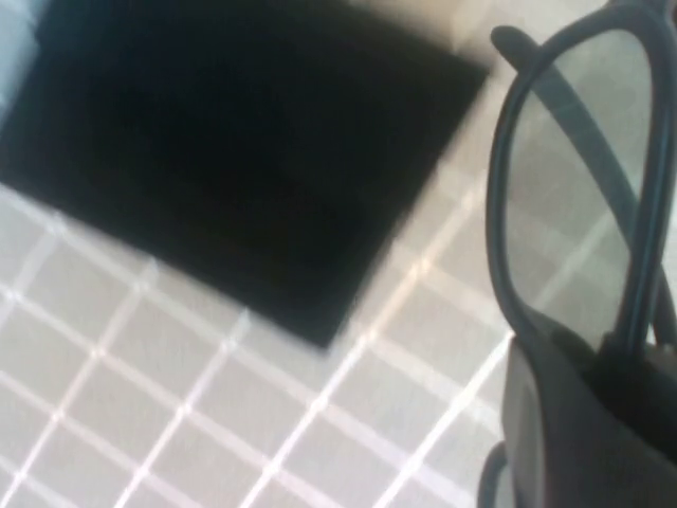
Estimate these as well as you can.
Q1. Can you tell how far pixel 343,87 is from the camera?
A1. 0.260 m

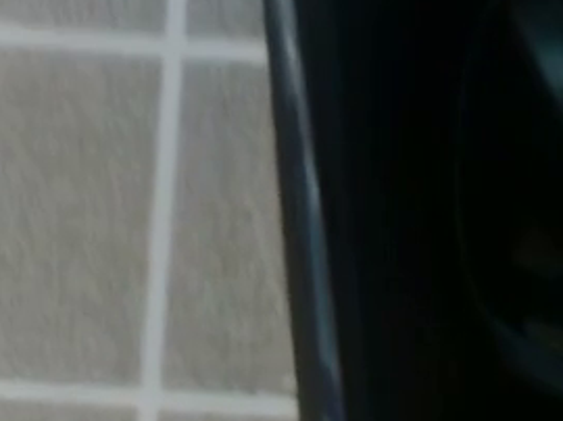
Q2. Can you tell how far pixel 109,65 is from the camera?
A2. 0.179 m

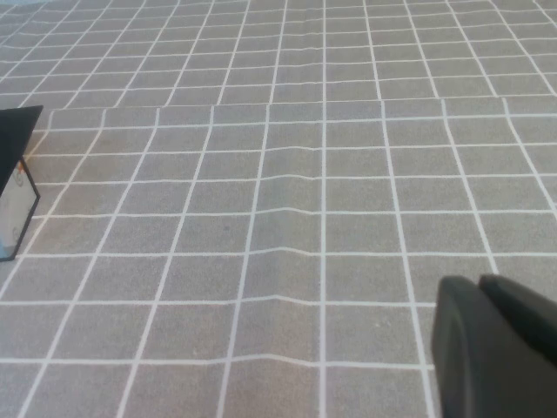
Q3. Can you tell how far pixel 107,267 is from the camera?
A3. 0.343 m

